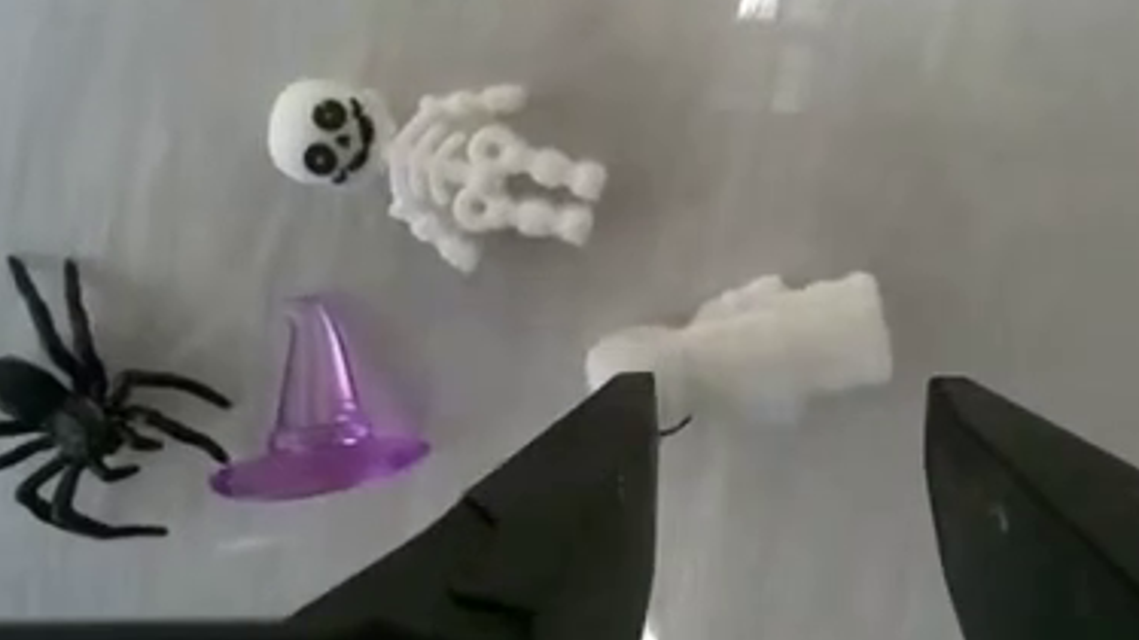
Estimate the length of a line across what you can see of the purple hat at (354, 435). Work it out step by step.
True size: about 1.8 cm
Opposite edges: (279, 399), (413, 464)
Size in pixels = sqrt((413 - 279)^2 + (464 - 399)^2) = 149 px
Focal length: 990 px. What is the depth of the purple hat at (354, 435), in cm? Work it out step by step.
Distance = focal length * true size / size in pixels = 990 * 1.8 / 149 = 12.0 cm
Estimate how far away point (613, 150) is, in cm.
11.6
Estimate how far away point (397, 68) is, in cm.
11.1
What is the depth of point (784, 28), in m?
0.117
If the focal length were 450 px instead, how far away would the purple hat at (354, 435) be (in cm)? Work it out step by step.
Distance = focal length * true size / size in pixels = 450 * 1.8 / 149 = 5.4 cm
